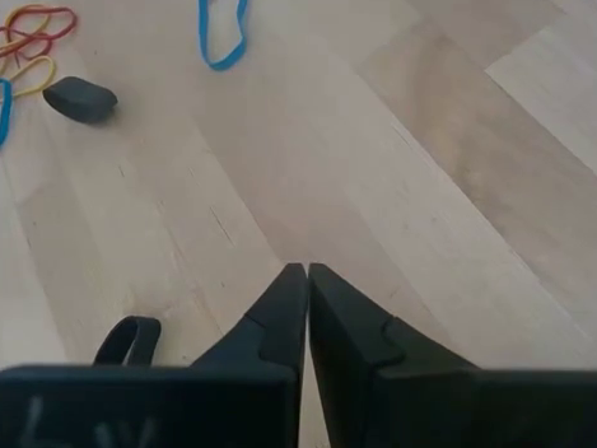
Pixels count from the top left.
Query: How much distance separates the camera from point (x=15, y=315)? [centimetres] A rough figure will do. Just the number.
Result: 25
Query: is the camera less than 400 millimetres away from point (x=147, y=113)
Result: Yes
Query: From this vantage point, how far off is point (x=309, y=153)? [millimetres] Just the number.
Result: 228
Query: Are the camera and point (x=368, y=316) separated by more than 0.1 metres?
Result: No
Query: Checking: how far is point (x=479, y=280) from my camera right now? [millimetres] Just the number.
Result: 192
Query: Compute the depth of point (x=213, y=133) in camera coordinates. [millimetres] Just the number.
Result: 248
